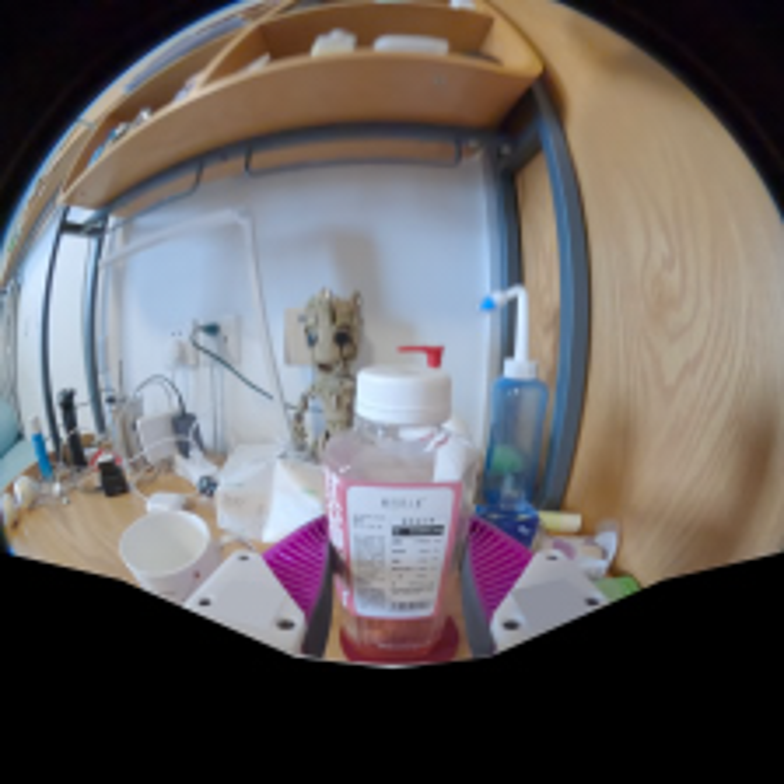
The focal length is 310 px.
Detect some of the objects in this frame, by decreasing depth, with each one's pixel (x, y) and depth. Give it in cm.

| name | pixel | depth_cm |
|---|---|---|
| white power adapter | [155, 435] | 36.3 |
| blue squeeze bottle | [519, 400] | 30.6 |
| Groot figurine | [330, 323] | 30.4 |
| white tissue pack | [267, 495] | 28.2 |
| white power adapter | [159, 502] | 27.7 |
| yellow cylindrical object | [554, 519] | 27.7 |

